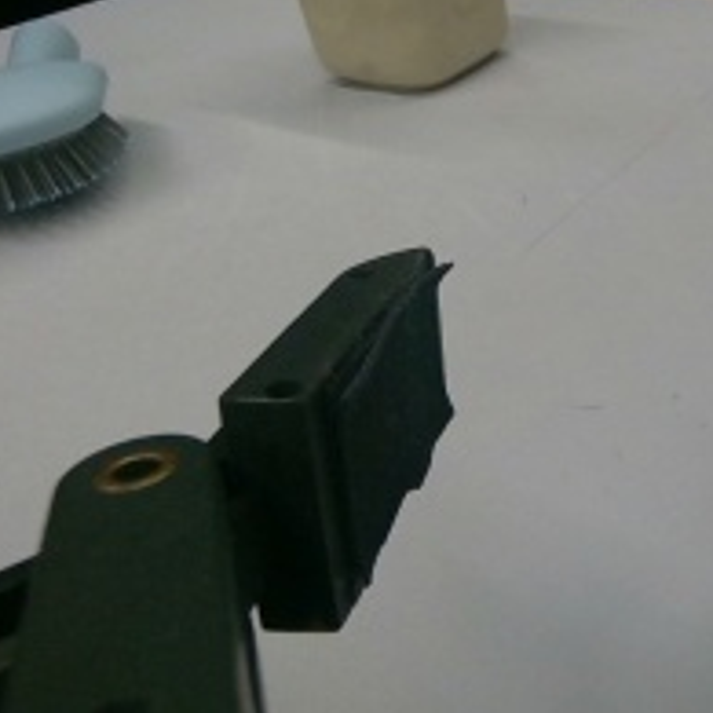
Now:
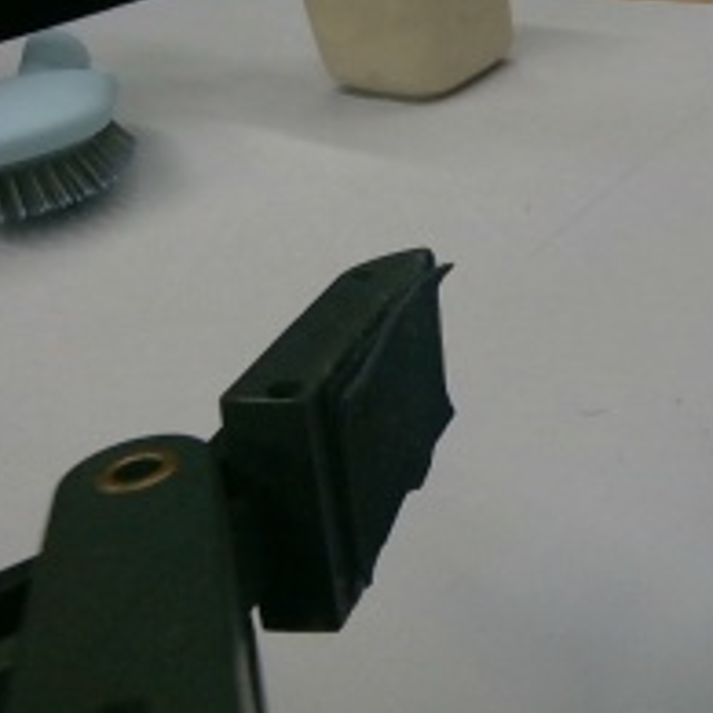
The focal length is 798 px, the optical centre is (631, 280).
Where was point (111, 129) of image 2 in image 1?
[102, 121]
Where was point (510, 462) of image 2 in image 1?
[506, 457]
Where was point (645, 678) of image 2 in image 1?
[644, 675]
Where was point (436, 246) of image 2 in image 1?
[435, 245]
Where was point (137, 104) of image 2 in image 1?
[128, 95]
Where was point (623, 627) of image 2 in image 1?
[621, 623]
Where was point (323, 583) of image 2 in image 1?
on the gripper
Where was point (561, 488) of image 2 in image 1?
[558, 483]
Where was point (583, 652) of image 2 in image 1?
[581, 649]
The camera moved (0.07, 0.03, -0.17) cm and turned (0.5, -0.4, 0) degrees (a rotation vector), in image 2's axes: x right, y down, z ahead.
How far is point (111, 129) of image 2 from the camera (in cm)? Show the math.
Match in image 1: (102, 121)
Lens distortion: small
Corrected for the turn = (102, 121) rotated by (-0.5, 0.4, 0) degrees = (111, 129)
Disparity in x = 111 − 111 = 0 px, too small to triangulate
Depth by eye ≈ 32.5 cm
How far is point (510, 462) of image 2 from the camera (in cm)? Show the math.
Match in image 1: (506, 457)
Lens distortion: small
Corrected for the turn = (506, 457) rotated by (-0.5, 0.4, 0) degrees = (511, 464)
Disparity in y = 464 − 462 = 2 px, too small to triangulate
Depth by eye ≈ 18.9 cm
